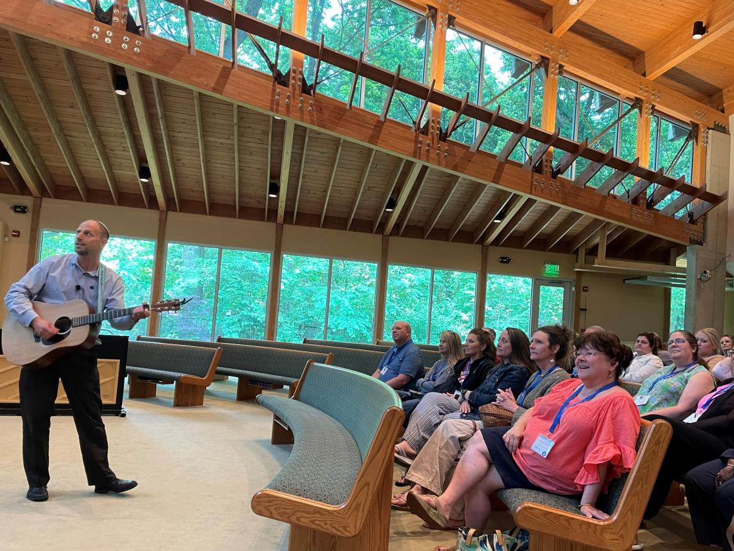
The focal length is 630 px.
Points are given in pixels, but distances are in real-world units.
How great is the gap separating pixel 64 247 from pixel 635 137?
33.0ft

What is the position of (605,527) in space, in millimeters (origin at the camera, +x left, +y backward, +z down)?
(-826, -2166, 873)

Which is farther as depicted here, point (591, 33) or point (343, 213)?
point (343, 213)

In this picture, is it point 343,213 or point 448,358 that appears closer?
point 448,358

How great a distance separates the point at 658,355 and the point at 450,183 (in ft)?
18.6

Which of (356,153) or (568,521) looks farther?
(356,153)

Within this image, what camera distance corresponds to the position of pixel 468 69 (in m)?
9.37

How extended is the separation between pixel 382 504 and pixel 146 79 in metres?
7.26

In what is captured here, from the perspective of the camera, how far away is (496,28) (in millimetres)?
9087

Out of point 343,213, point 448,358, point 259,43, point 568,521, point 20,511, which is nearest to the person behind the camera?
point 568,521

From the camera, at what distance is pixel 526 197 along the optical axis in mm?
9578

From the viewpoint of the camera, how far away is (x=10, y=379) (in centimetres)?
527

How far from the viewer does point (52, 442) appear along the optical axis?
4.34 metres

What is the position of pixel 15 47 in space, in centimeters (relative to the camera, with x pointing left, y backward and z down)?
(406, -735, -264)

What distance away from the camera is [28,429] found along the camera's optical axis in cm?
310

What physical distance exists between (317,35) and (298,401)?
554 centimetres

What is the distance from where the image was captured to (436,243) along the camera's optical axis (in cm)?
1288

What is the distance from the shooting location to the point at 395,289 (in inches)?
499

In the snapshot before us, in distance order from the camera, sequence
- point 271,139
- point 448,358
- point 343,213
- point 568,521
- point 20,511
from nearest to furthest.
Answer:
point 568,521 → point 20,511 → point 448,358 → point 271,139 → point 343,213

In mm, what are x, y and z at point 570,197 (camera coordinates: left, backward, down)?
(-2980, -9132, -1132)

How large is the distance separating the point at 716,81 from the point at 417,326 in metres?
6.93

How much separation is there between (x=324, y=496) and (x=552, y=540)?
836 mm

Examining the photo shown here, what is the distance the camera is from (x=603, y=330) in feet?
9.61
